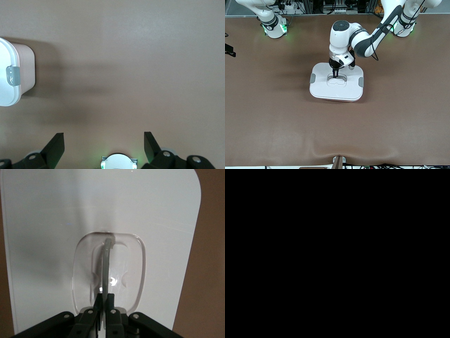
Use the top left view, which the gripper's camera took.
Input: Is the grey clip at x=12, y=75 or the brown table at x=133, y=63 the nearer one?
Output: grey clip
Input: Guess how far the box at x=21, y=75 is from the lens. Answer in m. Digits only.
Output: 0.476
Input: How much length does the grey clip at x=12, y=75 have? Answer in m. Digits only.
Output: 0.064
